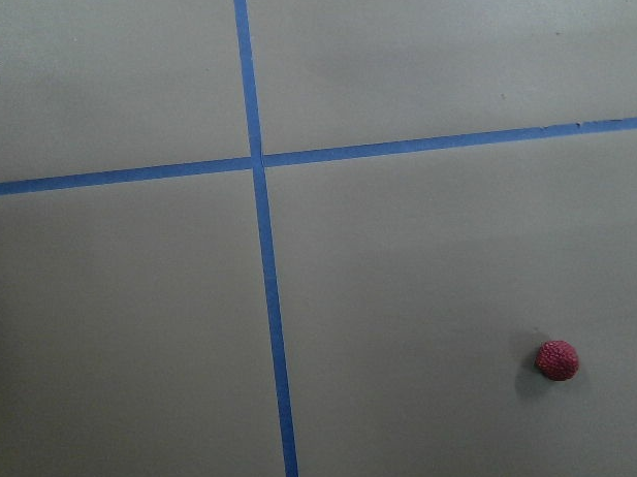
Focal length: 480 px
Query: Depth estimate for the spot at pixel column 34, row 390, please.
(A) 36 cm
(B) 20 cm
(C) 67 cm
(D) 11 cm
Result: (A)
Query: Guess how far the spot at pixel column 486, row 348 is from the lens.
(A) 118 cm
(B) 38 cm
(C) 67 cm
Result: (B)
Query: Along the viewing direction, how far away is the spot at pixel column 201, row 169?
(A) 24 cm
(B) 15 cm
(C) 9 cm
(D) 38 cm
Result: (D)
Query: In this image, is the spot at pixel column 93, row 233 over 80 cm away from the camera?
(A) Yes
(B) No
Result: (B)
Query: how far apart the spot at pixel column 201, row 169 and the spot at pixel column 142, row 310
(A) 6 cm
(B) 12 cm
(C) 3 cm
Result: (B)
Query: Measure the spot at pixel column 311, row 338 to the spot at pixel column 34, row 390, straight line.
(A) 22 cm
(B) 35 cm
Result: (A)
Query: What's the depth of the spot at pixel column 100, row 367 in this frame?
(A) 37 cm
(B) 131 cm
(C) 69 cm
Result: (A)
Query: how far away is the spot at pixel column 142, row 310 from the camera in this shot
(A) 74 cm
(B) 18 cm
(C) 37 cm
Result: (C)
